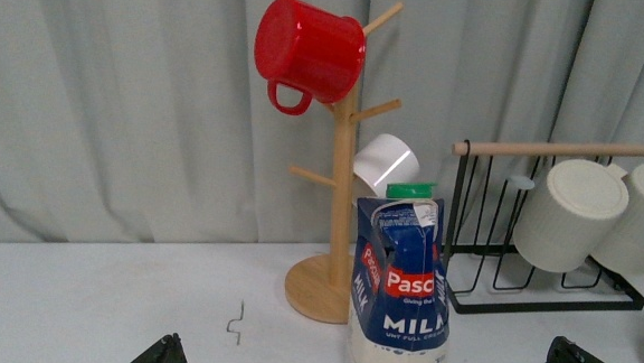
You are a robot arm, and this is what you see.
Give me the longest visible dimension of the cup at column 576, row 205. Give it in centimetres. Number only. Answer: 12.0
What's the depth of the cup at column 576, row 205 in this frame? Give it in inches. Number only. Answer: 16.2
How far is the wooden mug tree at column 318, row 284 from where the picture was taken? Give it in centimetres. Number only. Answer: 52.9
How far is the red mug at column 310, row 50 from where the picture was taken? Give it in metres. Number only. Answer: 0.342
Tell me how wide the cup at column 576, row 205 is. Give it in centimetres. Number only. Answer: 7.8
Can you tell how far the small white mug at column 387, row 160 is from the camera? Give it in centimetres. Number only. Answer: 46.9
